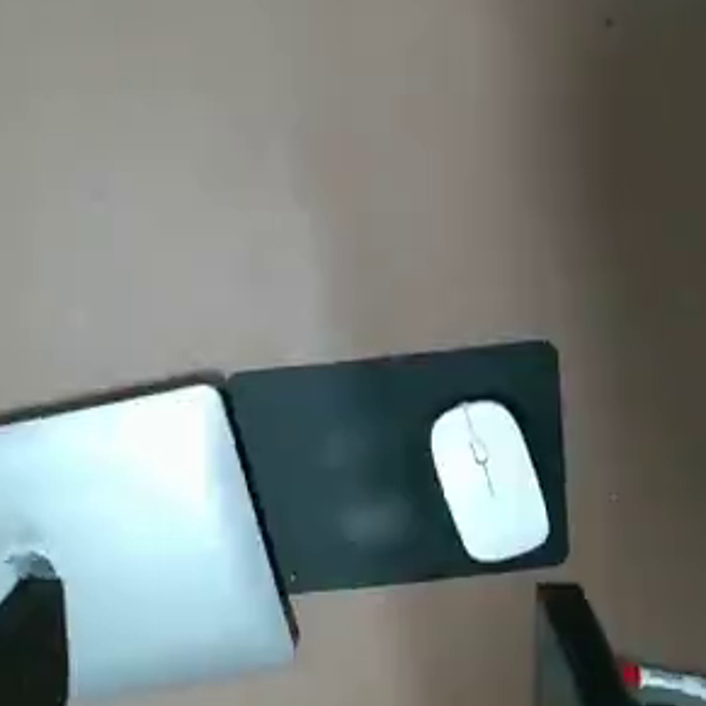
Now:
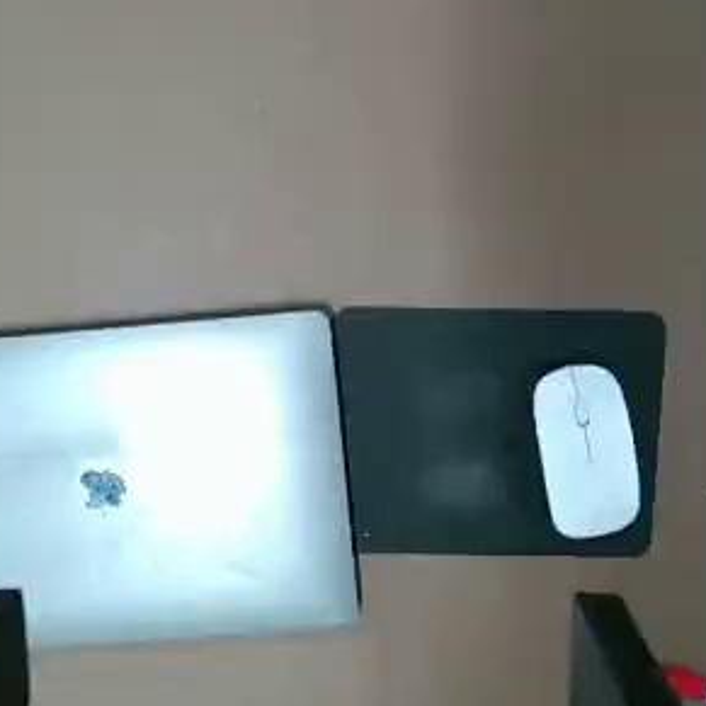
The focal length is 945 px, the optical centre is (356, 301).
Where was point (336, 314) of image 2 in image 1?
[226, 381]
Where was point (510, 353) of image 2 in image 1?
[403, 398]
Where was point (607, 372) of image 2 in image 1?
[501, 406]
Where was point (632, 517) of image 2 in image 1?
[543, 538]
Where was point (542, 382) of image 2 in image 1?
[438, 422]
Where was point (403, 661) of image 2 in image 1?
[345, 683]
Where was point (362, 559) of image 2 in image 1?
[292, 599]
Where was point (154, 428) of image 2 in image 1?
[68, 510]
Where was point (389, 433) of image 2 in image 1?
[297, 484]
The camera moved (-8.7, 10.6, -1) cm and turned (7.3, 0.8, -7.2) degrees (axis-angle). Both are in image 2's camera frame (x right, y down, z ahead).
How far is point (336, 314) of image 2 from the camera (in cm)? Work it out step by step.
Match in image 1: (226, 381)
Lens distortion: small
With the camera's turn undone = (226, 381) rotated by (-7.3, -0.8, 7.2) degrees = (193, 486)
Parallax in y = 486 - 314 = 172 px
Pixels from centre = 486 - 301 = 185 px
Depth = (focal length * move down - pixels from centre * move ahead) / parallax = (945 * 10.6 - 185 * (-1)) / 172 = (10017 - (-185)) / 172 = 10202 / 172 = 59.3 cm
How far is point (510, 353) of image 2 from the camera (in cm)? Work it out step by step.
Match in image 1: (403, 398)
Lens distortion: small
With the camera's turn undone = (403, 398) rotated by (-7.3, -0.8, 7.2) degrees = (370, 526)
Parallax in y = 526 - 353 = 173 px
Pixels from centre = 526 - 301 = 225 px
Depth = (focal length * move down - pixels from centre * move ahead) / parallax = (945 * 10.6 - 225 * (-1)) / 173 = (10017 - (-225)) / 173 = 10242 / 173 = 59.2 cm
